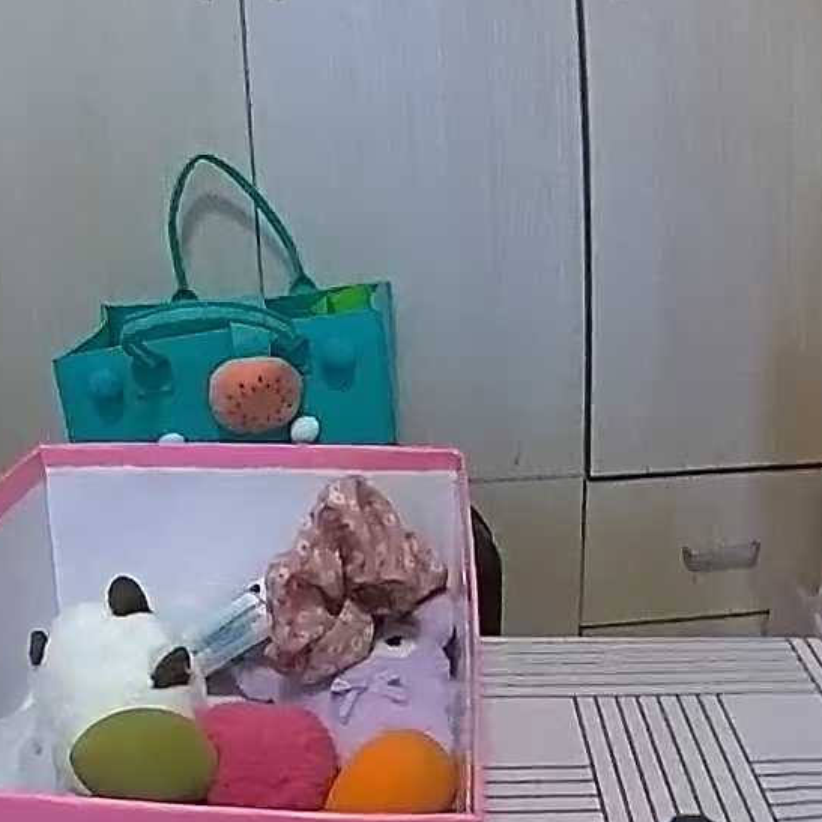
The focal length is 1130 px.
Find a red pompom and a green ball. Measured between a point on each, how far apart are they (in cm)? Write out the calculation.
Red pompom: pixel (280, 758), depth ≈ 41.8 cm
Green ball: pixel (146, 750), depth ≈ 40.2 cm
Gap across the image ≈ 4.9 cm
Depth gap = 41.8 − 40.2 = 1.6 cm
Straight-line distance = √(gap across the image² + depth gap²) = √(4.9² + 1.6²) = 5.2 cm
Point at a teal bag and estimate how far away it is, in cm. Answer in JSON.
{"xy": [129, 383], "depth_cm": 99.9}
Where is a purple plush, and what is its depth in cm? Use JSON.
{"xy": [404, 682], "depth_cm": 46.7}
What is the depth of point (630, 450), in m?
1.245
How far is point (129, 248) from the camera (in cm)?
114.8
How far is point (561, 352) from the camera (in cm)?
120.0
